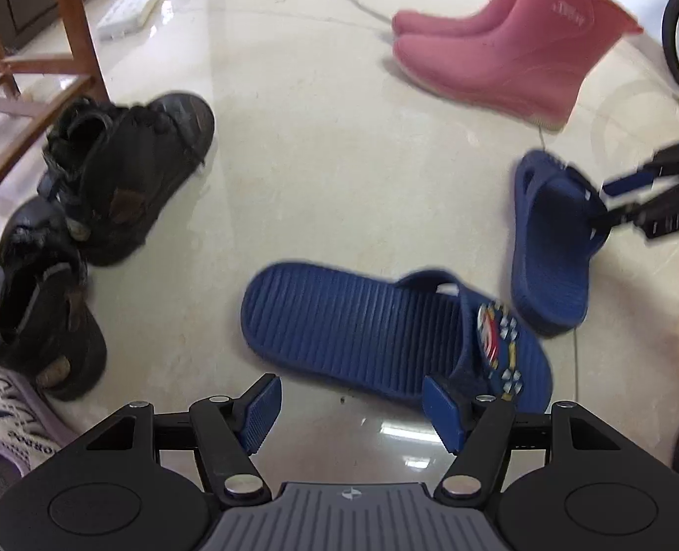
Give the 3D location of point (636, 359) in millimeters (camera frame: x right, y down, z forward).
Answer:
(262, 71, 244)

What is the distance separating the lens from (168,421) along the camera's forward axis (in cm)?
8.6

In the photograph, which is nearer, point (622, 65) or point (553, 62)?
point (553, 62)

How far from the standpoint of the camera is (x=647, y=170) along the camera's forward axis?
22.5cm

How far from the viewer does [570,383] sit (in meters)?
0.23

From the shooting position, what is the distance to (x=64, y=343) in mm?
163

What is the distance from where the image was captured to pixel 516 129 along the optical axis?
36.6 centimetres

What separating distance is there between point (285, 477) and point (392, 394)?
7.7cm

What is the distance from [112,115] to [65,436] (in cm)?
19.3

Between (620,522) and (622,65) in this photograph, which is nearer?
(620,522)

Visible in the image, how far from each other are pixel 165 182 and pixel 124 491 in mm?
239

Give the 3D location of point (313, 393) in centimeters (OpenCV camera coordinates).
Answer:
(-1.6, 6.9, 20.8)

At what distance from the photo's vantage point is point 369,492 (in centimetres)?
5.8

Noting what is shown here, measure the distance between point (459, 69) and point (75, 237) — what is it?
0.39m

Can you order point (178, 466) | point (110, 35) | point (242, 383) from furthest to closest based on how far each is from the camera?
1. point (110, 35)
2. point (242, 383)
3. point (178, 466)

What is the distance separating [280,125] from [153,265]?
16.9 cm

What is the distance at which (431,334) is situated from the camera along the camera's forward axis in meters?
0.22

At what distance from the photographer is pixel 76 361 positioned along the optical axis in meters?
0.17

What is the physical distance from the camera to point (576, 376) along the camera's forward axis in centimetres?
23.1

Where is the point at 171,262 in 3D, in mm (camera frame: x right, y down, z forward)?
(-116, -10, 238)

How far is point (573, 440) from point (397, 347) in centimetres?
14.2

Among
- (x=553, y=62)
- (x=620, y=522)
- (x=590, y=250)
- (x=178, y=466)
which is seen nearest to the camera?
(x=620, y=522)
